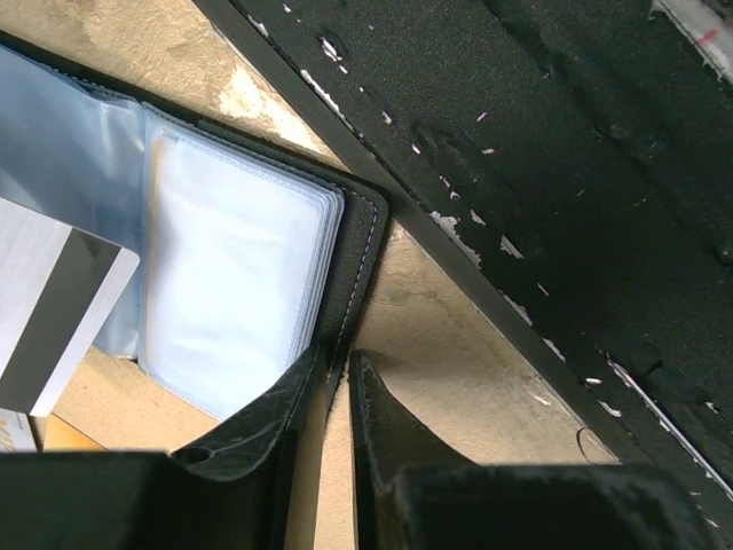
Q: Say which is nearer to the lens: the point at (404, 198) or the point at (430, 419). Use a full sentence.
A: In the depth comparison of the point at (404, 198) and the point at (430, 419), the closer one is the point at (404, 198).
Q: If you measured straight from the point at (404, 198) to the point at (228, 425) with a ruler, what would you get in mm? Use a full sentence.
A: The straight-line distance between the point at (404, 198) and the point at (228, 425) is 68 mm.
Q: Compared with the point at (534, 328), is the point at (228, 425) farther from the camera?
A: nope
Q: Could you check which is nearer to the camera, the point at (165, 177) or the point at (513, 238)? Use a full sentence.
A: Checking the point at (165, 177) against the point at (513, 238), the one with less depth is the point at (513, 238).
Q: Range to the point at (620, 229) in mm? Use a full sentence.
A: The photo places the point at (620, 229) at a depth of 104 mm.
